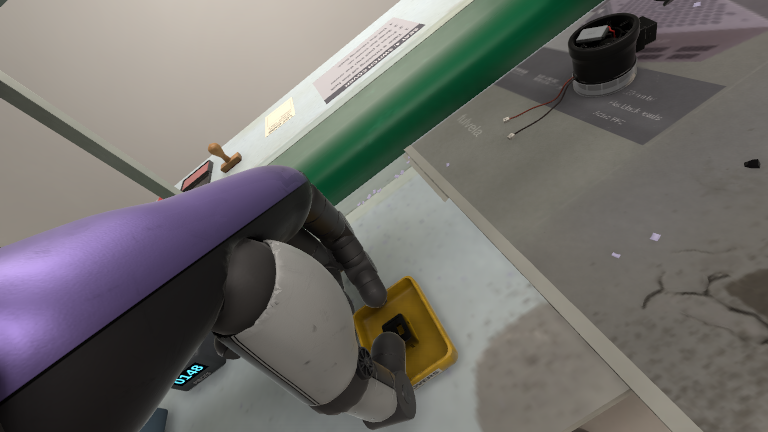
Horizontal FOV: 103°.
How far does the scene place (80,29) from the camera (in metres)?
1.433

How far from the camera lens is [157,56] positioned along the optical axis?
1582 mm

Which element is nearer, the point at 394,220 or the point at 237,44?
the point at 394,220

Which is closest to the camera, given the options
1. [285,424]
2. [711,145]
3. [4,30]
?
[711,145]

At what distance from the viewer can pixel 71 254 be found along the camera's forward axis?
7.7 cm

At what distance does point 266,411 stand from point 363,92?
60.2cm

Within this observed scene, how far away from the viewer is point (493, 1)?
61.4 cm

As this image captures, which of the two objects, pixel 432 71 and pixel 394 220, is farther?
pixel 432 71

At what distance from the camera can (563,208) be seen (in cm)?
28.6

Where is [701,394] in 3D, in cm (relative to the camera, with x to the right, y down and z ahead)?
(18.3, 10.3, 17.8)

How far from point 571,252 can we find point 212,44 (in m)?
1.974

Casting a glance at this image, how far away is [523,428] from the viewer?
8.29 inches

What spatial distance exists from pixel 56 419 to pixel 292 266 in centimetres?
7.4

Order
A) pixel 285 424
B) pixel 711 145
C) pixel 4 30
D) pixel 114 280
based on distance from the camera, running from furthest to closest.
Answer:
pixel 4 30, pixel 285 424, pixel 711 145, pixel 114 280

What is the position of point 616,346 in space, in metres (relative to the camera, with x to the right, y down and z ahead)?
(0.158, 0.089, 0.209)

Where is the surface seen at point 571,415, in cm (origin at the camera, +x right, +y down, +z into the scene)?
(12.3, 13.1, 20.2)

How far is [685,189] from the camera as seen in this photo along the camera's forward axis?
0.243 meters

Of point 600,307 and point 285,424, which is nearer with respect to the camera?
point 600,307

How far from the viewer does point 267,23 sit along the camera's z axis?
1.659 metres

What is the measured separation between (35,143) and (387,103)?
82.92 inches

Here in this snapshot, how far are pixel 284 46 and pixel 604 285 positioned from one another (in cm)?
196.2

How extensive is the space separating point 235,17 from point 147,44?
45.1cm

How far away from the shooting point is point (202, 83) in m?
1.714
